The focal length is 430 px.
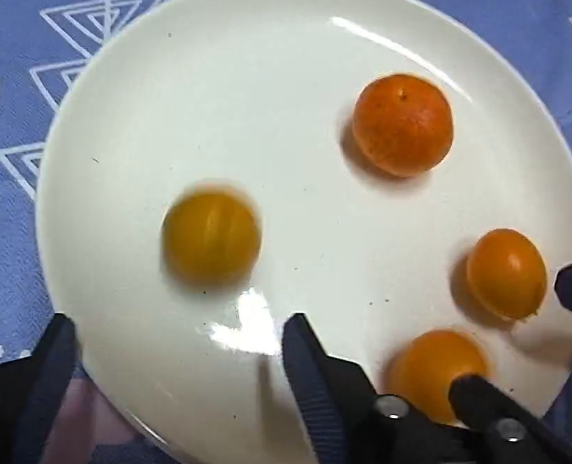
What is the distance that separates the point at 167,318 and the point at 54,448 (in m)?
0.072

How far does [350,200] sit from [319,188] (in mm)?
15

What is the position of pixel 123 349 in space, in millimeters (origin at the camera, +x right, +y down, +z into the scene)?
(-54, 41, 135)

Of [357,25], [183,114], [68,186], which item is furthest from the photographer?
[357,25]

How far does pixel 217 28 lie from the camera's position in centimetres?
20.7

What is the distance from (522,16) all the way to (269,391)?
33.7 cm

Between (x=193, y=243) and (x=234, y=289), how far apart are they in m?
0.035

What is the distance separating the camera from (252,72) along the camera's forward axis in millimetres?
211

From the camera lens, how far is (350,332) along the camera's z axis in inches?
6.66

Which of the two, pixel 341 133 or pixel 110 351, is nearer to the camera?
pixel 110 351

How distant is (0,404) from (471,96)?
251mm

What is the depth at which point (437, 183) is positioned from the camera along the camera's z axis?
0.203m

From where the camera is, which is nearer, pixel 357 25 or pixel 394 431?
pixel 394 431

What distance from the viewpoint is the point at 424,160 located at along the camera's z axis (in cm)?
17.6

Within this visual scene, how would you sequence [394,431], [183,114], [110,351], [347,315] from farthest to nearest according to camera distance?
[183,114], [347,315], [110,351], [394,431]

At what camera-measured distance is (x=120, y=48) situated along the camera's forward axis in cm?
17.7

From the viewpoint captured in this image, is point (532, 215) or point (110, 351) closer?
point (110, 351)

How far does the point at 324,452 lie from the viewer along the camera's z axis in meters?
0.085

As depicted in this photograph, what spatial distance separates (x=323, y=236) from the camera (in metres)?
0.184

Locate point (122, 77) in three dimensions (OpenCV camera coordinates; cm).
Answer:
(-7.3, -7.2, 17.8)

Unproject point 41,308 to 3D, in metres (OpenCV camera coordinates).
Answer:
(-0.100, 0.033, 0.157)

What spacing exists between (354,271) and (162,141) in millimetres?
103

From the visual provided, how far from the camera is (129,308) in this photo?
149 mm
